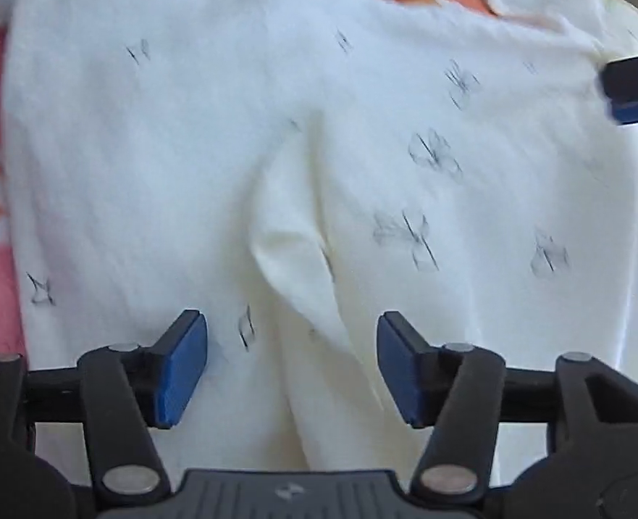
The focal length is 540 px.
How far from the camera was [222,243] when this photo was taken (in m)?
0.180

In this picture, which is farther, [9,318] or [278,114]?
[278,114]

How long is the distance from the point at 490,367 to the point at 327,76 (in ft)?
0.534

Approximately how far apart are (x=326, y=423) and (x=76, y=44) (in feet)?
0.527

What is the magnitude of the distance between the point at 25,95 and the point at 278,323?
0.391ft

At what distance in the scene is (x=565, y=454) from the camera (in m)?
0.066

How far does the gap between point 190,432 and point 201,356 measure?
2.7cm

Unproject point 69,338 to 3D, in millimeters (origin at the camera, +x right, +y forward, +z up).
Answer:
(-76, 153, -26)

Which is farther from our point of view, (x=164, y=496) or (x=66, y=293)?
(x=66, y=293)

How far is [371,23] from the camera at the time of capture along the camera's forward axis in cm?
24.8

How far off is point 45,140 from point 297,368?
0.372ft

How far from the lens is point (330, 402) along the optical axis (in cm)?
16.1

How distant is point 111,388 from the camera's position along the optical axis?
0.086 m

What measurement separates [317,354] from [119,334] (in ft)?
0.201

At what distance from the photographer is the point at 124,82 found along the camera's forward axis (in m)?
0.182

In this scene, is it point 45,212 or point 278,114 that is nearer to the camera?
point 45,212

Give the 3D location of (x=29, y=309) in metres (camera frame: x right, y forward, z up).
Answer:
(-0.091, 0.154, -0.018)

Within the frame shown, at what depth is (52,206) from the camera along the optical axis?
163mm

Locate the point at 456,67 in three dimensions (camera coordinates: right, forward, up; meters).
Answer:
(0.075, 0.271, 0.101)

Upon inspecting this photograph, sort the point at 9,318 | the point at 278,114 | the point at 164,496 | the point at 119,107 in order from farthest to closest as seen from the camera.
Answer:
the point at 278,114 → the point at 119,107 → the point at 9,318 → the point at 164,496

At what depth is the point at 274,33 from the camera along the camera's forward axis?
214 millimetres

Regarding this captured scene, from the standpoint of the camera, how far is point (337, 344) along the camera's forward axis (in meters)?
0.167

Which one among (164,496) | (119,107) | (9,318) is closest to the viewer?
(164,496)
